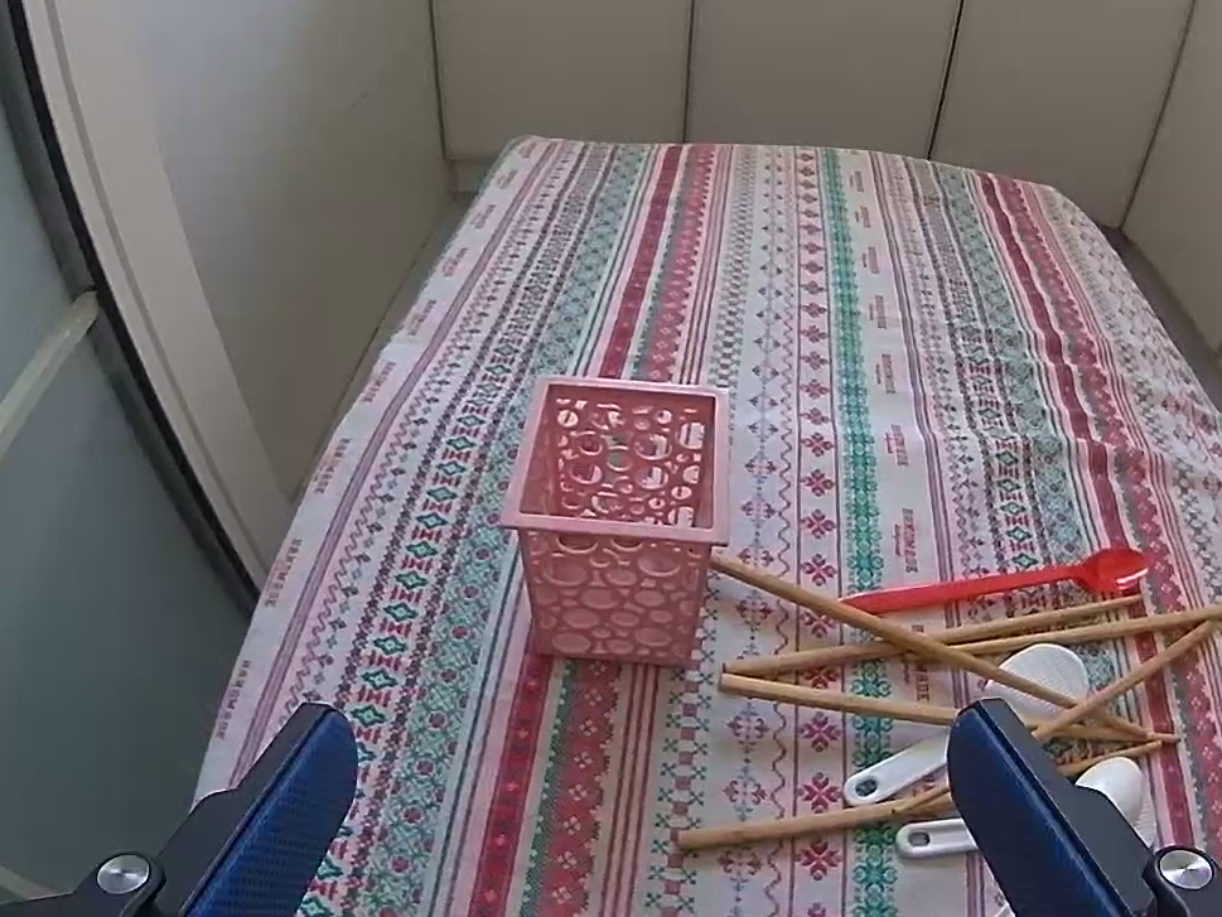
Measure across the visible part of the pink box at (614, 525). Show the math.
Physical size ≈ 11.8 cm
Opposite edges: (603, 658), (627, 381)
Apparent size = √((627 - 603)² + (658 - 381)²) = 278 px
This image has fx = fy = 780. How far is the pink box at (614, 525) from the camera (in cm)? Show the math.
Depth = focal length · physical size / apparent size = 780 · 11.8 / 278 = 33.1 cm
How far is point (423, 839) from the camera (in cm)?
27.8
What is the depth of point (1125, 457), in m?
0.432
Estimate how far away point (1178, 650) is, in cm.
33.8
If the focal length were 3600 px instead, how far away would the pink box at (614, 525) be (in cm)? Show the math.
Depth = focal length · physical size / apparent size = 3600 · 11.8 / 278 = 152.8 cm
